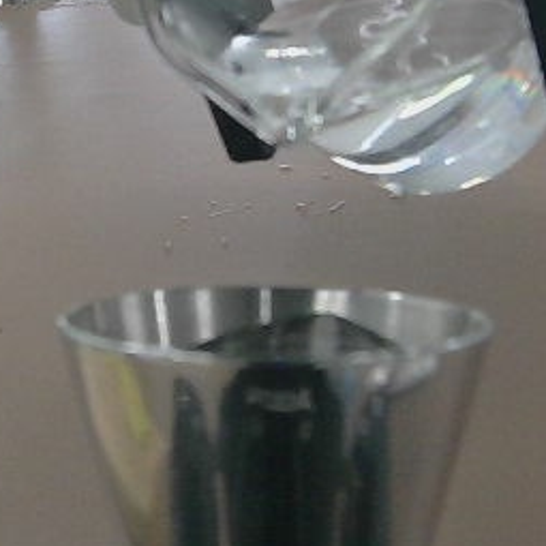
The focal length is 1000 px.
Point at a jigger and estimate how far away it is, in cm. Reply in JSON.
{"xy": [275, 425], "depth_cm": 12.8}
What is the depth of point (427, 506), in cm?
15.4
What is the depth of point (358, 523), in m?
0.138
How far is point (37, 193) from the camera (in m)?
0.680
